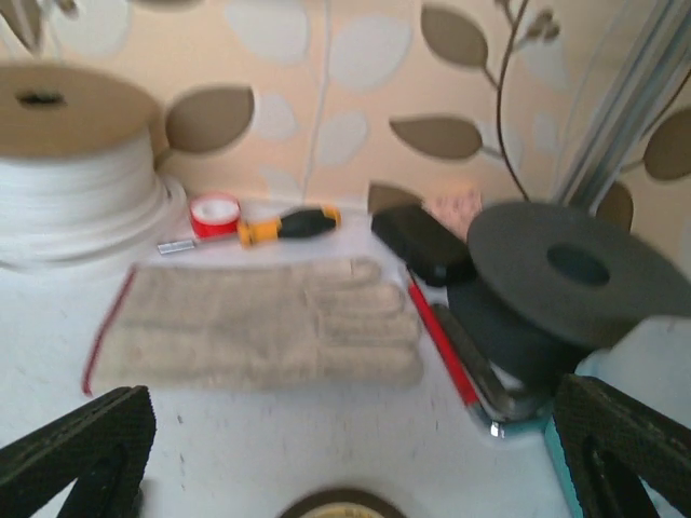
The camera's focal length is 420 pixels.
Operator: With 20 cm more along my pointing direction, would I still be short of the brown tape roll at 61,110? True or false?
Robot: True
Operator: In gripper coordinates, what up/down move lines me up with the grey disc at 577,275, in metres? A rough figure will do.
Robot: The up/down move of the end effector in its own frame that lines it up with the grey disc at 577,275 is 0.11 m down.
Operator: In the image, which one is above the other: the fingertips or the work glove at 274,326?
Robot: In the image, the work glove at 274,326 is above the fingertips.
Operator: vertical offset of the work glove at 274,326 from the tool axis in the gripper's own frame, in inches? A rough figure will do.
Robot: The up/down offset of the work glove at 274,326 from the tool axis, in the end effector's frame, is 5 in down.
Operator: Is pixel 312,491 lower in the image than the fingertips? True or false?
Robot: True.
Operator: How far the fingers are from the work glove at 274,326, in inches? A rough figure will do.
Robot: That's about 10 in.
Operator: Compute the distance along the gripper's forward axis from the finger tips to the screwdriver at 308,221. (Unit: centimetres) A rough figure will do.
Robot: About 33 cm along the axis.
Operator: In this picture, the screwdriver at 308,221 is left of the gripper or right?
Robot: Left, as far as I can tell.
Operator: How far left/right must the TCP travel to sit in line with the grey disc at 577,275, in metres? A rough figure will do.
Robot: Close to 0.21 m to the right.
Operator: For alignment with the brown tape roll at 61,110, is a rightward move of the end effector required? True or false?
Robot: False
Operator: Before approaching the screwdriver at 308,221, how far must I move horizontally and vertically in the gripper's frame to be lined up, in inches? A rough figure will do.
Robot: Move 2 in to the left and 4 in down.
